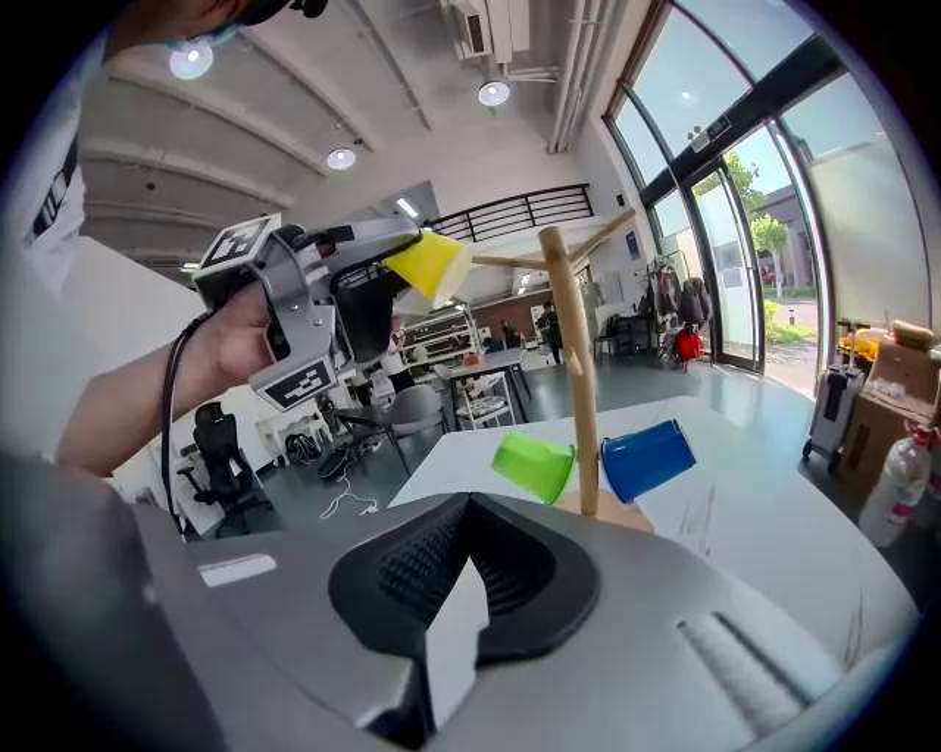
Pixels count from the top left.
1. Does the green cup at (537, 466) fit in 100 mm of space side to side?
Yes.
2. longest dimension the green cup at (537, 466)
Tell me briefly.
About 76 mm.
